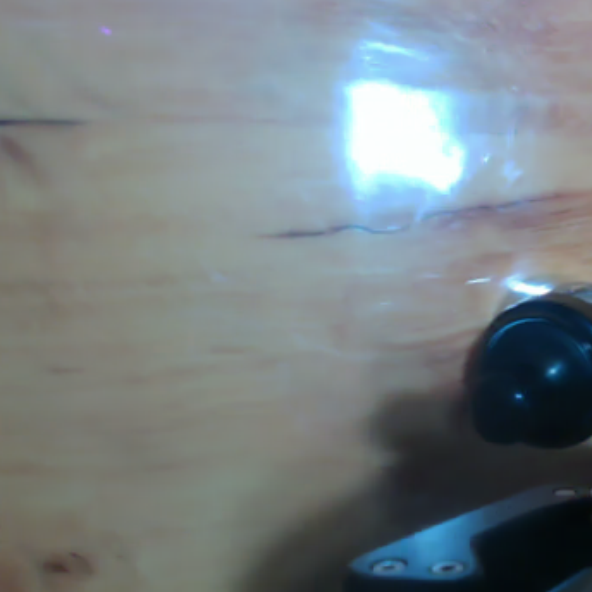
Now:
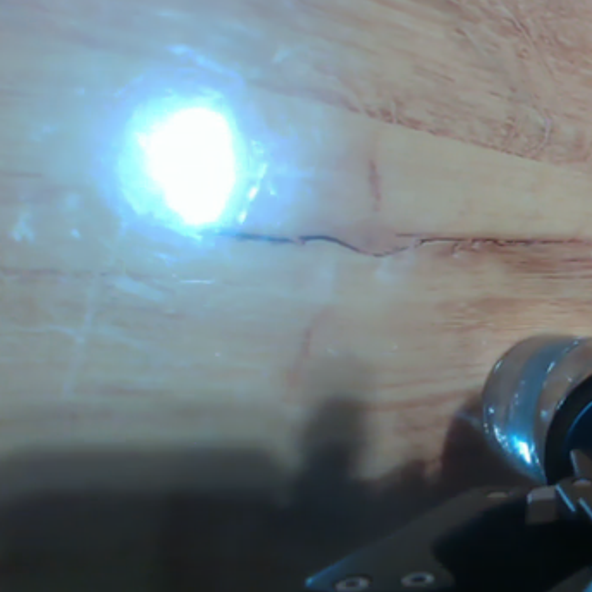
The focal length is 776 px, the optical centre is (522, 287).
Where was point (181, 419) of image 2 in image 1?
[267, 367]
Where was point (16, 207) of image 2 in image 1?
[140, 238]
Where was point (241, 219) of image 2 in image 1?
[284, 224]
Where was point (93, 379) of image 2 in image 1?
[207, 346]
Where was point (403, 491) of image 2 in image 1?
[436, 408]
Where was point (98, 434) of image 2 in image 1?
[216, 382]
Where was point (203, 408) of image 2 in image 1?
[281, 359]
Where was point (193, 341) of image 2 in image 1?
[267, 313]
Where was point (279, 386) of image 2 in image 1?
[331, 339]
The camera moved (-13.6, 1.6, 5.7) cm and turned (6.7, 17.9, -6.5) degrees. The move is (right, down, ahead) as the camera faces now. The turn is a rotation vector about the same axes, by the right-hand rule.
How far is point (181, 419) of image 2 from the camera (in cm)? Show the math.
In image 1: (267, 367)
Lens distortion: small
Corrected for the turn = (267, 367) rotated by (-6.7, -17.9, 6.5) degrees = (-68, 433)
Disparity in x = -68 − 181 = -249 px
Pixels from centre = -68 − 522 = -590 px
Depth = (focal length × move right − pixels from centre × move ahead) / disparity = (776 × (-13.6) − (-590) × 5.7) / (-249) = (-10553.6 − (-3363)) / (-249) = -7190.6 / (-249) = 28.9 cm
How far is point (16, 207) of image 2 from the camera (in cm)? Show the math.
In image 1: (140, 238)
Lens distortion: small
Corrected for the turn = (140, 238) rotated by (-6.7, -17.9, 6.5) degrees = (-221, 259)
Disparity in x = -221 − 16 = -237 px
Pixels from centre = -221 − 522 = -743 px
Depth = (focal length × move right − pixels from centre × move ahead) / disparity = (776 × (-13.6) − (-743) × 5.7) / (-237) = (-10553.6 − (-4235.1)) / (-237) = -6318.5 / (-237) = 26.7 cm
